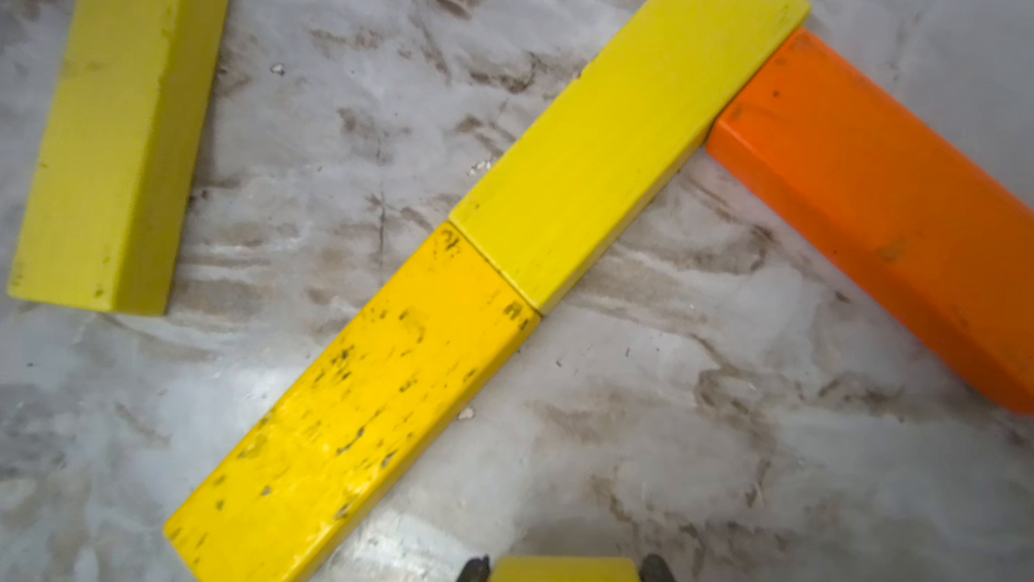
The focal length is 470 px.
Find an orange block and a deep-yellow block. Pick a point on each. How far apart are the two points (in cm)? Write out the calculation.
Orange block: at (1010, 302), depth ≈ 9.5 cm
Deep-yellow block: at (628, 121), depth ≈ 10.4 cm
Difference across the image ≈ 8.6 cm
Depth difference = 10.4 - 9.5 = 0.9 cm
Total distance = √(difference across the image² + depth difference²) = √(8.6² + 0.9²) = 8.6 cm
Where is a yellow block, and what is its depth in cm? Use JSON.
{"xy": [99, 242], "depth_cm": 11.2}
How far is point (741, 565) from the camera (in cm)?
10.6
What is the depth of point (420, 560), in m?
0.111
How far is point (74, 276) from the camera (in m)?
0.111
